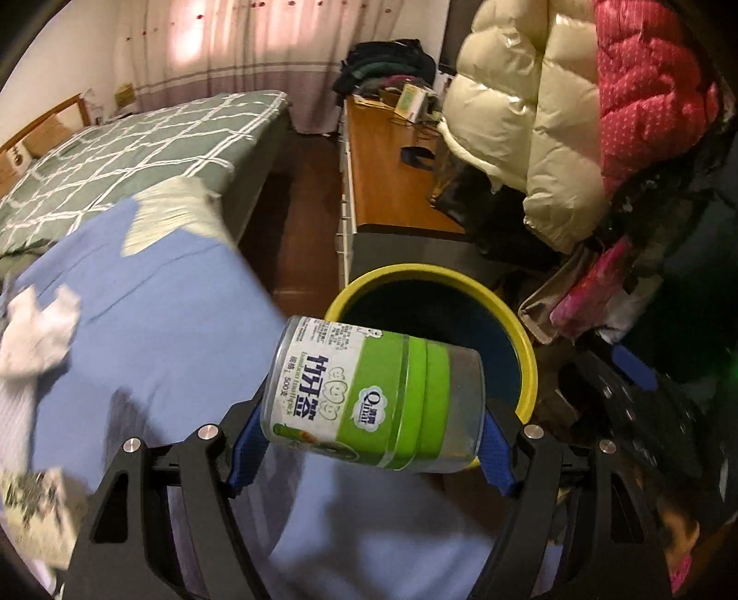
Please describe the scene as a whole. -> The scene is a cluttered bedroom in which a black gripper with blue pads holds a labelled container near a round, yellow-rimmed bin. A blue cloth lies in the foreground, and a bed with a green and white patterned cover stands behind it on the left. Puffy cream and red garments hang on the right beside a wooden-topped piece of furniture, and curtains cover the far wall.
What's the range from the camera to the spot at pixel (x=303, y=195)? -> 1862 millimeters or so.
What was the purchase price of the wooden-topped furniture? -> The photo cannot show its price.
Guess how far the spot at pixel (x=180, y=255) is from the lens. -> Estimated at 229 millimeters.
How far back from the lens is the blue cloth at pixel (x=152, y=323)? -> Depth: 183 millimeters.
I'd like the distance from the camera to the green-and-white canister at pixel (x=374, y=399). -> About 82 millimeters.
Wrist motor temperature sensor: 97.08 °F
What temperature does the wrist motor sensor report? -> 97.08 °F
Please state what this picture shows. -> The picture shows a gripper holding a clear container with a green and white label above a yellow-rimmed bin in a bedroom.
